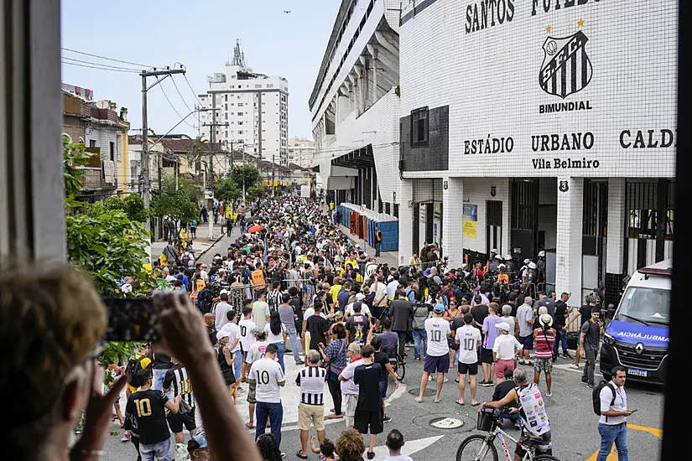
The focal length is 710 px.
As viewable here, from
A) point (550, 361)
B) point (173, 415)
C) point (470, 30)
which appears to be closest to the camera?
point (173, 415)

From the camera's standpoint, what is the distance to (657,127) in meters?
20.0

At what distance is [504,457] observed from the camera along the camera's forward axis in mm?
10531

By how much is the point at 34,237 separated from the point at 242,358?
1234cm

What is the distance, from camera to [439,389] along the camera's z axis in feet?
44.6

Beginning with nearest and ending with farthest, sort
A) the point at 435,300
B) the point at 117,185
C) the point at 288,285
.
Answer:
the point at 435,300 < the point at 288,285 < the point at 117,185

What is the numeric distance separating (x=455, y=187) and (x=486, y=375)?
49.8 feet

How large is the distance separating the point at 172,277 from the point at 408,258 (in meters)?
17.9

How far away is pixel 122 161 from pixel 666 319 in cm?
3749

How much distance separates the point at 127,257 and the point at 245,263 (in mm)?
17135

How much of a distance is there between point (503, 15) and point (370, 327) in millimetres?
14212

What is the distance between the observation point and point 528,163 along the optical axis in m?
24.2

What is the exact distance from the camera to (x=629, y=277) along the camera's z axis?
72.8 ft

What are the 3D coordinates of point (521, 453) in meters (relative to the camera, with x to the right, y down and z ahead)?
(2.31, 2.94, 9.39)

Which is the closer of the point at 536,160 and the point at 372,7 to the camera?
the point at 536,160

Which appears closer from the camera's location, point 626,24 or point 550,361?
point 550,361

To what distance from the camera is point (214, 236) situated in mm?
53375

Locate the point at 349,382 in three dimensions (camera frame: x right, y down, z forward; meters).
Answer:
(0.05, 2.40, 11.22)

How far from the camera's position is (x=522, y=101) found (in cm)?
2416

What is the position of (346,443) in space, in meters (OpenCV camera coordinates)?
(0.00, 2.26, 7.52)

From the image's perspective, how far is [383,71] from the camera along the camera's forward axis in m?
47.8

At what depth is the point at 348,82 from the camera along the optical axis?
201ft

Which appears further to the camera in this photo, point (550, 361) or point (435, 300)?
point (435, 300)
